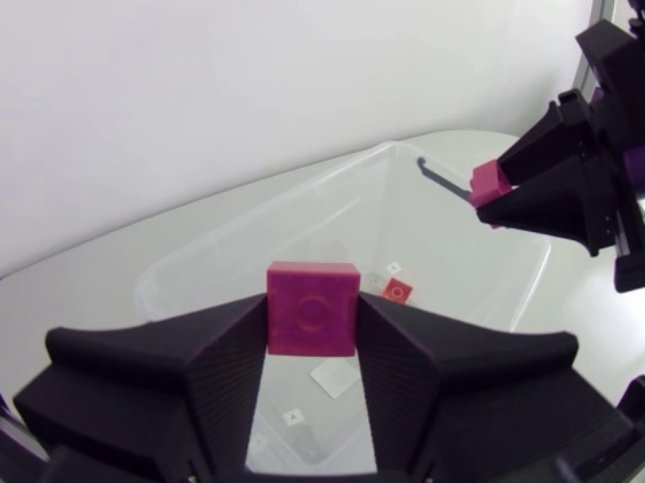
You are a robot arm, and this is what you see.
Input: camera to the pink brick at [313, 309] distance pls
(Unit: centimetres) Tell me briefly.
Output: Estimated at 10.0 centimeters.
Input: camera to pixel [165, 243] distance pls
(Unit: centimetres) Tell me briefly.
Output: Estimated at 42.2 centimeters.
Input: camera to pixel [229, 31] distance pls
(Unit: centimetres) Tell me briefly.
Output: Estimated at 33.2 centimeters.
